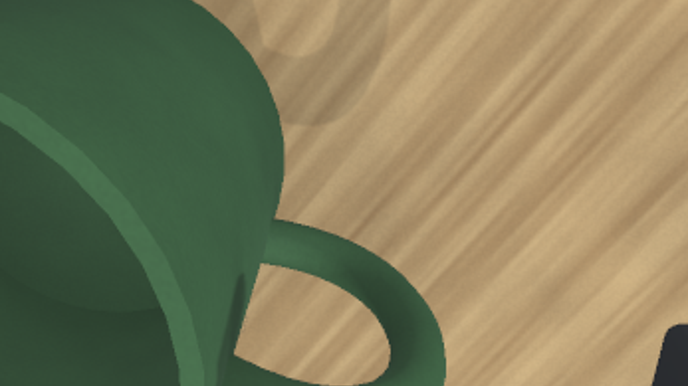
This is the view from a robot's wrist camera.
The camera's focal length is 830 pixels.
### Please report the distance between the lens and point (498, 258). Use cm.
20.6 centimeters.

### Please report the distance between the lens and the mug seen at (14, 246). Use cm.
20.4 centimeters.

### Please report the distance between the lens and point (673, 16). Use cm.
18.7 centimeters.

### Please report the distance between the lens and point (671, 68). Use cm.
19.0 centimeters.

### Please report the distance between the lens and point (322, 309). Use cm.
21.2 centimeters.

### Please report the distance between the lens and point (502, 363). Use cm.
21.5 centimeters.

